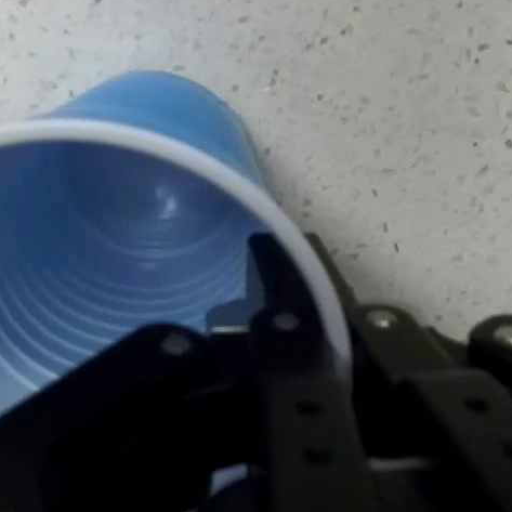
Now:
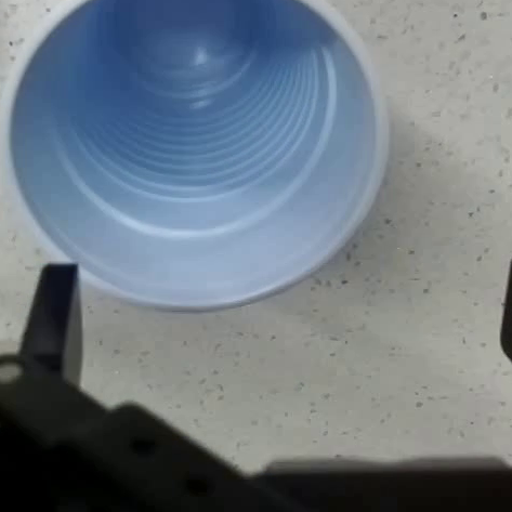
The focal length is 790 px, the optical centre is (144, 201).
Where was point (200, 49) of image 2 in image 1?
[171, 198]
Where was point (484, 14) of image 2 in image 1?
[509, 142]
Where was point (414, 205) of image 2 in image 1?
hidden
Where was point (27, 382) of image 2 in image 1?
on the gripper
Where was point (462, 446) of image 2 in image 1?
out of view
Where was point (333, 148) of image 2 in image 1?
hidden
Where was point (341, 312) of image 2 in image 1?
hidden
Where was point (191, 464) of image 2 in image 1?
on the gripper
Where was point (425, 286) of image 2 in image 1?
hidden
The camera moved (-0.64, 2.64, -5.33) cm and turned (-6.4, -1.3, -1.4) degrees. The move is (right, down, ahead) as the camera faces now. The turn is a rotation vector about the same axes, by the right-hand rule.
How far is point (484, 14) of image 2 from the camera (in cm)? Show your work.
Same point in image 1: (509, 142)
Lens distortion: small
Without the rotation = (509, 142) rotated by (6.4, 1.3, 1.4) degrees = (539, 60)
Shift in x = 539 − 484 = 55 px
Pixels from centre = 539 − 144 = 395 px
Depth = (focal length × move right − pixels from centre × move ahead) / shift = (790 × (-0.64) − 395 × (-5.33)) / 55 = (-505.6 − (-2105.35)) / 55 = 1599.75 / 55 = 29.1 cm
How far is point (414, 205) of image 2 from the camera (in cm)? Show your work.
Same point in image 1: hidden, so can't triangulate
Depth by eye ≈ 32.6 cm
